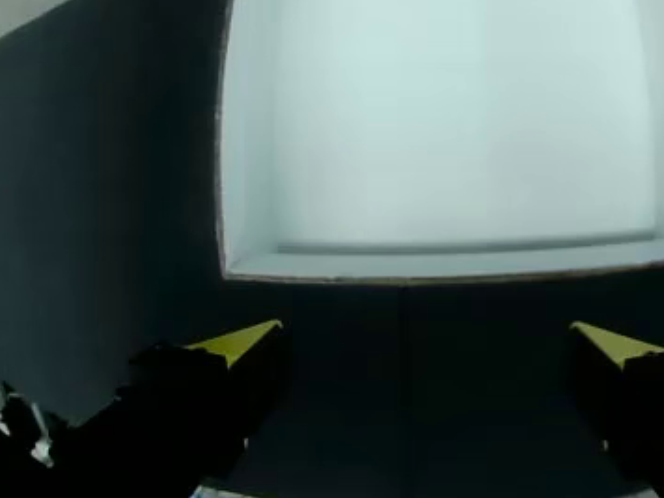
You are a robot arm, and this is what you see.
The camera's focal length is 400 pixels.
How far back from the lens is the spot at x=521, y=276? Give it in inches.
9.5 in.
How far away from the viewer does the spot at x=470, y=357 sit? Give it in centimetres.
35.3 cm.
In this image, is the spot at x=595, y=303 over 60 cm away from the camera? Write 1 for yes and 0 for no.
0
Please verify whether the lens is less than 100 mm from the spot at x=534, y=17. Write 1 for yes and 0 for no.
0
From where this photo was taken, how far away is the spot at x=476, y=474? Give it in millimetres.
376 mm.
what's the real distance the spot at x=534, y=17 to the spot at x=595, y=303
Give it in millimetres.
284 mm.
